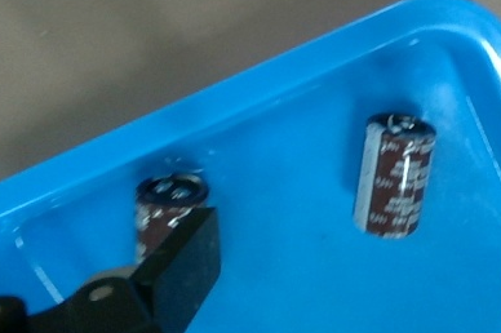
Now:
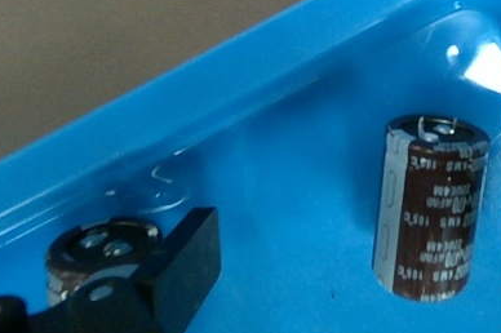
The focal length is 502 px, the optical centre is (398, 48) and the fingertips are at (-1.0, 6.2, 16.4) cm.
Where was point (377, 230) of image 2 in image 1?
[357, 188]
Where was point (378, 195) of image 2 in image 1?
[359, 165]
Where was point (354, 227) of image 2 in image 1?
[342, 186]
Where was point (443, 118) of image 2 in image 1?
[407, 115]
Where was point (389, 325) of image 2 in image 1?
[362, 255]
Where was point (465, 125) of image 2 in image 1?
[420, 122]
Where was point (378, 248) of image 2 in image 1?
[358, 201]
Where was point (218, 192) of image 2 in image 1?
[246, 160]
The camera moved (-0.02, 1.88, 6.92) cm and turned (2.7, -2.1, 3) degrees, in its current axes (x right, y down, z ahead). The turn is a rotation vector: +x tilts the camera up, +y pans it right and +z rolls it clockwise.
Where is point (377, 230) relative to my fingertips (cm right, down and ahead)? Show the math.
Same point in image 1: (357, 188)
Lens distortion: small
With the camera's turn undone = (357, 188) rotated by (-2.7, 2.1, -3) degrees = (383, 215)
Shift in y = 215 - 230 = -15 px
Pixels from centre = 215 - 48 = 167 px
Depth = (focal length * move down - pixels from centre * move ahead) / shift = (502 * 1.88 - 167 * 6.92) / (-15) = (943.76 - 1155.64) / (-15) = -211.88 / (-15) = 14.1 cm
Right of the camera = (x - centre x) * depth / focal length = (377 - 398) * 14.1 / 502 = -0.6 cm
Down from the camera = (y - centre y) * depth / focal length = (230 - 48) * 14.1 / 502 = 5.1 cm
From the fingertips = (right, down, depth) - fingertips = (-0.6, 5.1, 14.1) - (-1.0, 6.2, 16.4) = (0.4, -1.1, -2.3) cm
Between the fingers? maybe
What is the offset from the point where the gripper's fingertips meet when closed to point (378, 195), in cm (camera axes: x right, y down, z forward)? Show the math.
Same point in image 1: (359, 165)
Lens distortion: small
With the camera's turn undone = (359, 165) rotated by (-2.7, 2.1, -3) degrees = (384, 191)
Shift in x = 384 - 378 = 6 px, too small to triangulate
Depth by eye: about 15.1 cm
Right of the camera = (x - centre x) * depth / focal length = (378 - 398) * 15.1 / 502 = -0.6 cm
Down from the camera = (y - centre y) * depth / focal length = (195 - 48) * 15.1 / 502 = 4.4 cm
From the fingertips = (right, down, depth) - fingertips = (-0.6, 4.4, 15.1) - (-1.0, 6.2, 16.4) = (0.4, -1.8, -1.3) cm
Between the fingers? no
